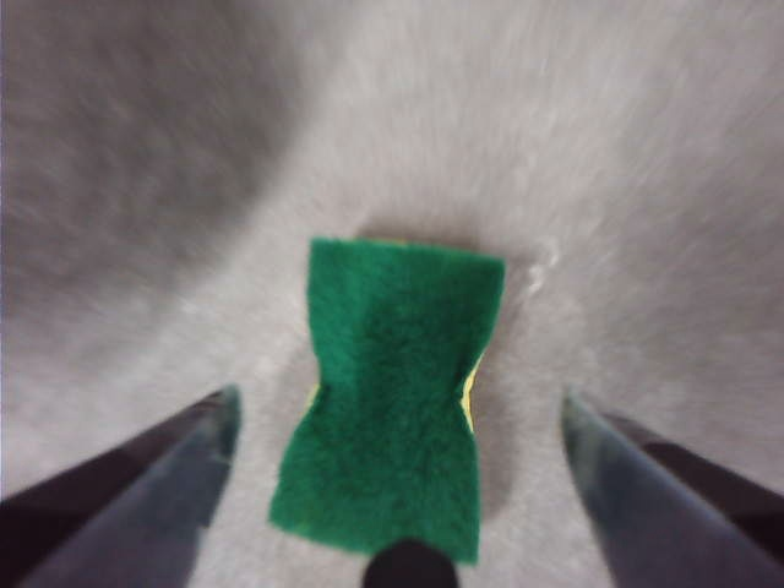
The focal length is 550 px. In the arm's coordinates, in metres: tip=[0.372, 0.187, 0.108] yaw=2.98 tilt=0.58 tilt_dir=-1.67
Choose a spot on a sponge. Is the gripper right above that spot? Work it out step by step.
Sponge: pixel (380, 471)
Spot straight below the gripper: (410, 419)
Gap right in the picture ≈ -0.010 m
Gap up in the picture ≈ -0.016 m
Picture right, in the arm's axes = (cos(yaw), sin(yaw)) = (cos(2.98), sin(2.98)) = (-0.987, 0.161)
Picture up, in the arm's axes = (-sin(yaw), cos(yaw)) = (-0.161, -0.987)
Move = gap right · picture right + gap up · picture up = -0.010 · (-0.987, 0.161) + (-0.016) · (-0.161, -0.987) = (0.012, 0.014) m
Target = tip + move = (0.372, 0.187) + (0.012, 0.014) = (0.384, 0.201) m
Distance to move = √(0.012² + 0.014²) = 0.018 m
Lined up (within 0.02 m)? 0.018 < 0.02, so yes
